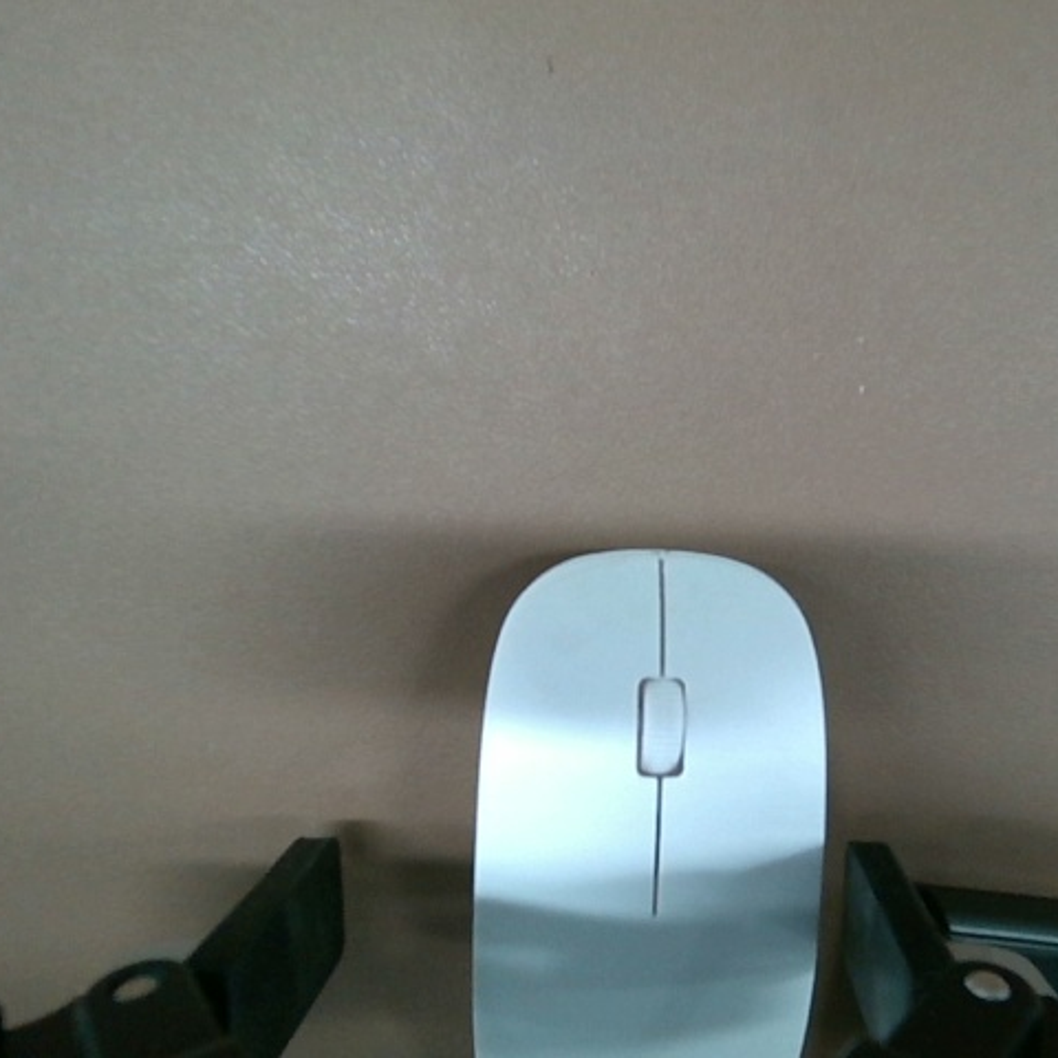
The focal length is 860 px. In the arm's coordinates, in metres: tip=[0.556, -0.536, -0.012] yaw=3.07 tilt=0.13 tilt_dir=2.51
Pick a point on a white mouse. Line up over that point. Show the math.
White mouse: pixel (655, 792)
Going straight down, the gripper lands at: (594, 861)
Gap right in the picture ≈ 0.009 m
Gap up in the picture ≈ 0.026 m
Picture right, in the arm's axes = (cos(yaw), sin(yaw)) = (cos(3.07), sin(3.07)) = (-0.997, 0.072)
Picture up, in the arm's axes = (-sin(yaw), cos(yaw)) = (-0.072, -0.997)
Move = gap right * picture right + gap up * picture up = 0.009 * (-0.997, 0.072) + 0.026 * (-0.072, -0.997) = (-0.011, -0.025) m
Goal = tip + move = (0.556, -0.536) + (-0.011, -0.025) = (0.545, -0.561) m
Distance to move = sqrt((-0.011)^2 + (-0.025)^2) = 0.027 m
Lined up before moving (within 0.02 m)? 0.027 >= 0.02, so no
